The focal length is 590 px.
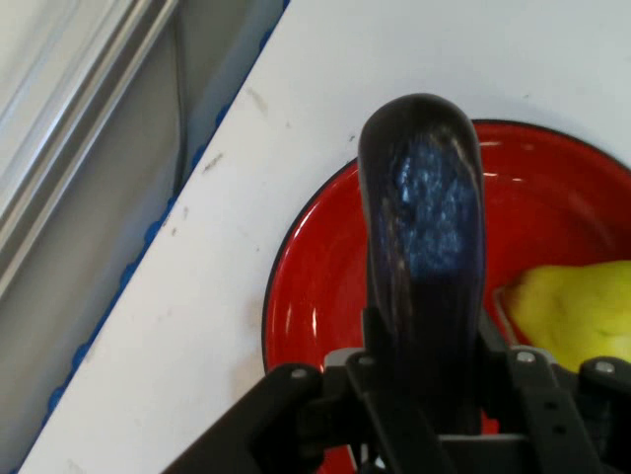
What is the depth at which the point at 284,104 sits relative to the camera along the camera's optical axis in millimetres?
421

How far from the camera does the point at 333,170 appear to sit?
40.3 centimetres

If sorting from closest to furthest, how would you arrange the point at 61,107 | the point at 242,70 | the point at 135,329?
the point at 135,329, the point at 61,107, the point at 242,70

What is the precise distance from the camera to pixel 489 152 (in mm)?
362

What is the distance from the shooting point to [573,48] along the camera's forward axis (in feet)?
1.27

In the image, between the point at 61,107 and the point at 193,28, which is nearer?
the point at 61,107

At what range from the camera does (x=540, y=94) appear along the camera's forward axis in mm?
385

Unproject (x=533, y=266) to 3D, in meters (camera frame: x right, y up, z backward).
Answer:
(0.132, -0.018, -0.363)

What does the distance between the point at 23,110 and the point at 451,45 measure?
1.062ft

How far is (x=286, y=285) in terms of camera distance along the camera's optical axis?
367mm

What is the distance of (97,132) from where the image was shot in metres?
0.49

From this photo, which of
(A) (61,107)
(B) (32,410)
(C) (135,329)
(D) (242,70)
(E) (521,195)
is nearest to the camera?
(E) (521,195)

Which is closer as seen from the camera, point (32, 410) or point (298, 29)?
point (298, 29)

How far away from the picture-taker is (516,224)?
0.37 meters

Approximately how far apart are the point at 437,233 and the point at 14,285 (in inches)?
17.53

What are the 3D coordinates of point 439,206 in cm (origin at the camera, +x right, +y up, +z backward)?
(3.0, 0.7, -14.5)

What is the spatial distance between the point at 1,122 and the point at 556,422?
472 mm

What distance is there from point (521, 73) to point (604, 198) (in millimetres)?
100

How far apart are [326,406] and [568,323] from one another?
21.0cm

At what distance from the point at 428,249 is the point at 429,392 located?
1.47 inches

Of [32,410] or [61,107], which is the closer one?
[61,107]

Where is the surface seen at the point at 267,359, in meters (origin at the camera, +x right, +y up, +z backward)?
(-0.029, -0.074, -0.359)

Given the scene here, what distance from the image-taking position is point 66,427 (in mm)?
411
